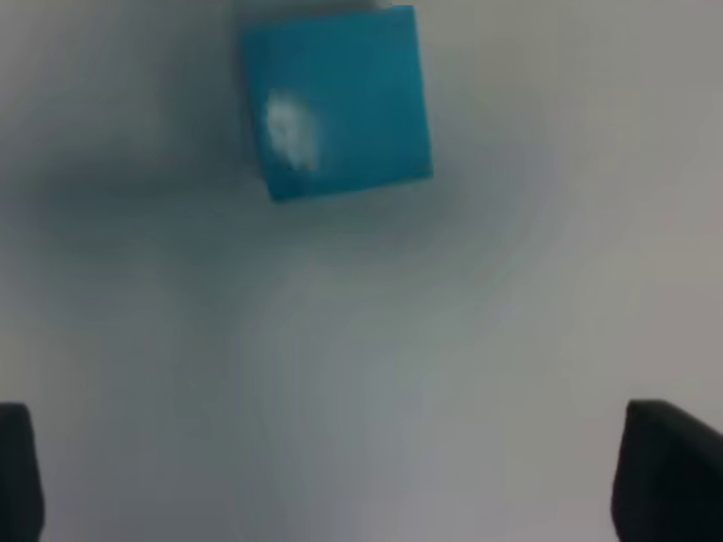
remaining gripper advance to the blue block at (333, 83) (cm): 8.5
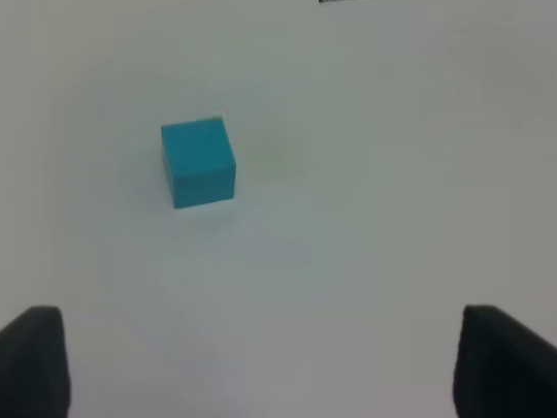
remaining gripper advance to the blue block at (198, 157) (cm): 24.2
